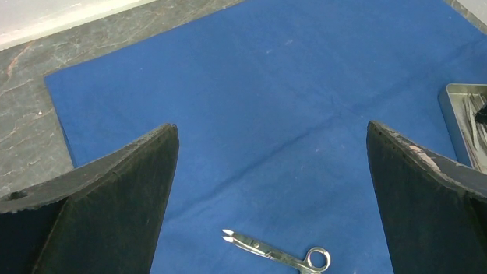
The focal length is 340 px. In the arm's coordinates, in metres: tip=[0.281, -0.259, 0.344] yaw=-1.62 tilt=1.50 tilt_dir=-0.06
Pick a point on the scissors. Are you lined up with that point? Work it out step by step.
Scissors: at (244, 242)
Going straight down, the gripper lands at: (253, 255)
Offset right in the picture: about -0.012 m
Offset up in the picture: about 0.014 m
Picture right, in the arm's axes = (cos(yaw), sin(yaw)) = (cos(-1.62), sin(-1.62)) = (-0.049, -0.999)
Picture up, in the arm's axes = (-sin(yaw), cos(yaw)) = (0.999, -0.049)
Move = offset right * picture right + offset up * picture up = -0.012 * (-0.049, -0.999) + 0.014 * (0.999, -0.049) = (0.015, 0.011) m
Target = tip + move = (0.281, -0.259) + (0.015, 0.011) = (0.296, -0.248) m
Distance to move = sqrt(0.015^2 + 0.011^2) = 0.019 m
Lined up (within 0.02 m)? 0.019 < 0.02, so yes
